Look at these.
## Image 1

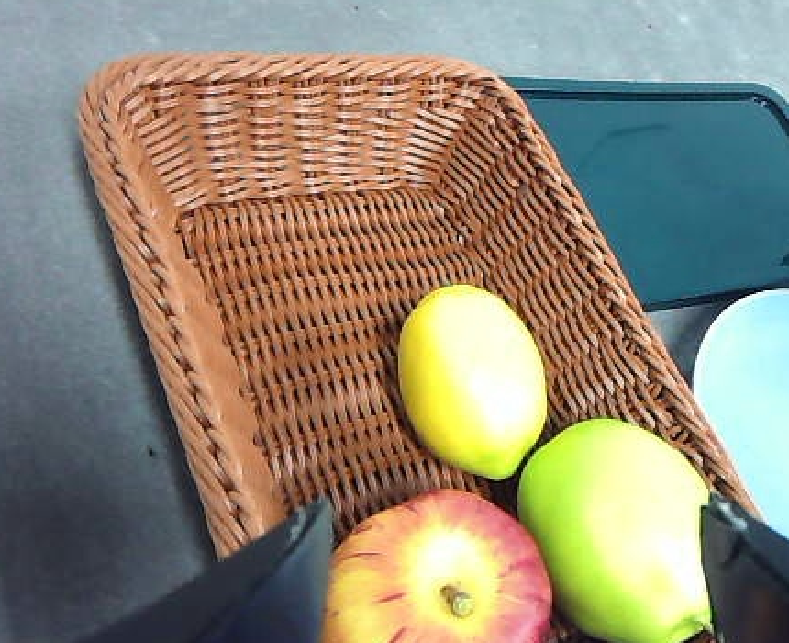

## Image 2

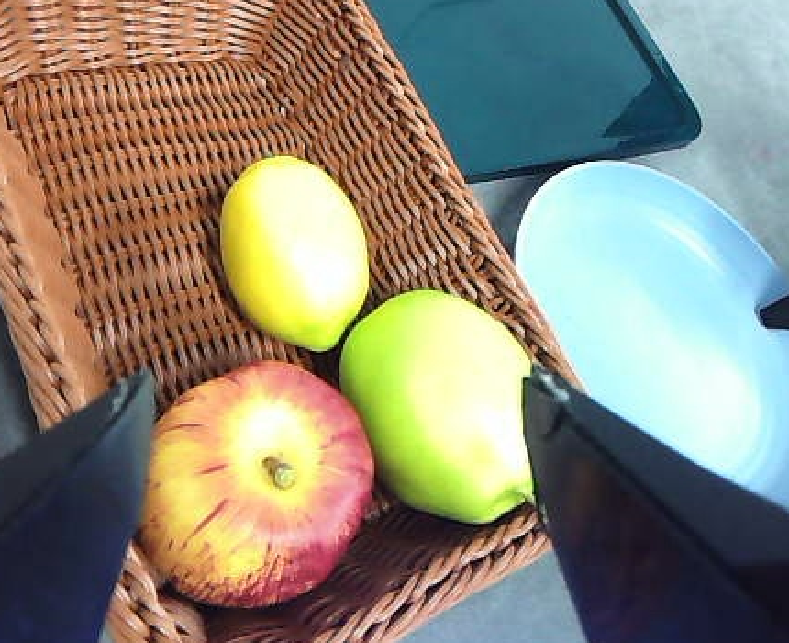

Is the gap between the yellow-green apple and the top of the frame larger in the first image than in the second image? Yes.
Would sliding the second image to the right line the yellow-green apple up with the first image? Yes.
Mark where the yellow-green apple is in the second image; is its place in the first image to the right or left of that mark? Right.
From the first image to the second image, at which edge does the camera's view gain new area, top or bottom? Bottom.
